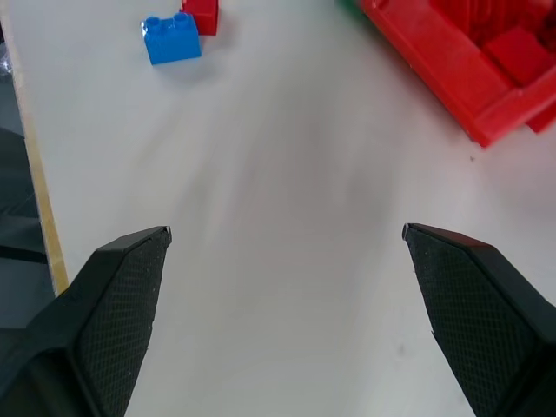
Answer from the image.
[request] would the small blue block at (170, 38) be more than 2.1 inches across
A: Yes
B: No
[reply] B
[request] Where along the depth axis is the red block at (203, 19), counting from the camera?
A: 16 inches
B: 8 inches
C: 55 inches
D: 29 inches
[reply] B
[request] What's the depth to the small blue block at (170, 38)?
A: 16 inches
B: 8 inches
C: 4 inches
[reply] B
